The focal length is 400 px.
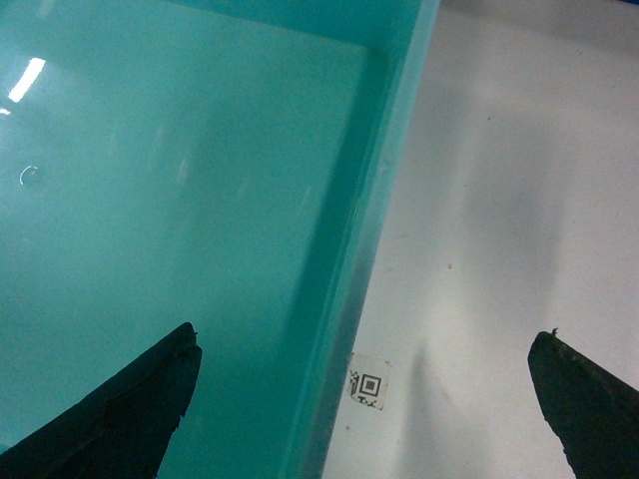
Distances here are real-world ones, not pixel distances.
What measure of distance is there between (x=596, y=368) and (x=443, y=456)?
89 mm

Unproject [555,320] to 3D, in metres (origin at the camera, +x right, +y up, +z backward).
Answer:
(0.098, -0.031, -0.171)

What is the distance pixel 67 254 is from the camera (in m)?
0.179

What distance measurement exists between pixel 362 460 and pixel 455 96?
0.170m

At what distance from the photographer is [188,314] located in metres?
0.172

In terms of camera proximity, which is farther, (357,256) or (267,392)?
(267,392)

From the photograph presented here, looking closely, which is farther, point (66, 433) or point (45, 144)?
point (45, 144)

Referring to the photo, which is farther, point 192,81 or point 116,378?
point 192,81

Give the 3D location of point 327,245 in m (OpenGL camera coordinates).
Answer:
(0.001, 0.001, -0.181)

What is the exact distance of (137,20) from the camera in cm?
20.9

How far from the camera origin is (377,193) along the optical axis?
0.278 ft

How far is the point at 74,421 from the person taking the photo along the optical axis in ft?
0.222

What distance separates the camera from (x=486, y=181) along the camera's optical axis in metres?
0.186

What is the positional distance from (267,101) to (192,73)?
0.042m

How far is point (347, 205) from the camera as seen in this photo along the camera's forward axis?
0.187 metres

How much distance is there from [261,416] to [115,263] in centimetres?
9.3

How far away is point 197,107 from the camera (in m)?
0.197

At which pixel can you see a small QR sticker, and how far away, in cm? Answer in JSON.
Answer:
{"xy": [367, 382], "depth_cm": 16.1}
